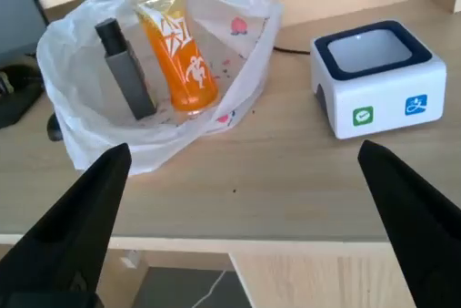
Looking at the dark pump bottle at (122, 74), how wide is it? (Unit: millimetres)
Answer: 37 mm.
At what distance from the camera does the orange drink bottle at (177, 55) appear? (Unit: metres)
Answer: 0.355 m.
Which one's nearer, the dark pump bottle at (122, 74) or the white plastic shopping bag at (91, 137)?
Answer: The white plastic shopping bag.
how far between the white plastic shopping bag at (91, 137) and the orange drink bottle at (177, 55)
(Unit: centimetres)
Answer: 14.2 cm.
